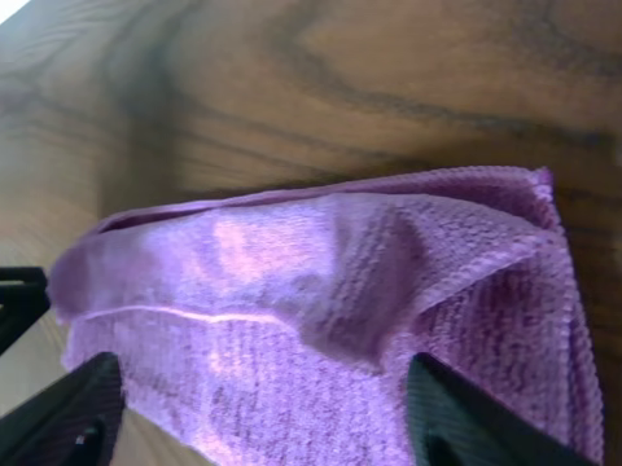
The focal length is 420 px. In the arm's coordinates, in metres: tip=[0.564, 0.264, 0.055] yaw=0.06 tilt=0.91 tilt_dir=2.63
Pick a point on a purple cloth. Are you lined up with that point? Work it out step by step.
Purple cloth: pixel (267, 298)
Spot straight below the gripper: (400, 340)
Gap right in the image ≈ -0.048 m
Gap up in the image ≈ 0.010 m
Image right, in the arm's axes = (cos(yaw), sin(yaw)) = (cos(0.06), sin(0.06)) = (0.998, 0.060)
Image up, in the arm's axes = (-sin(yaw), cos(yaw)) = (-0.060, 0.998)
Move = gap right × image right + gap up × image up = -0.048 × (0.998, 0.060) + 0.010 × (-0.060, 0.998) = (-0.049, 0.007) m
Goal = tip + move = (0.564, 0.264) + (-0.049, 0.007) = (0.515, 0.271) m
Distance to move = √((-0.049)² + 0.007²) = 0.049 m
Lined up (within 0.02 m)? 0.049 ≥ 0.02, so no
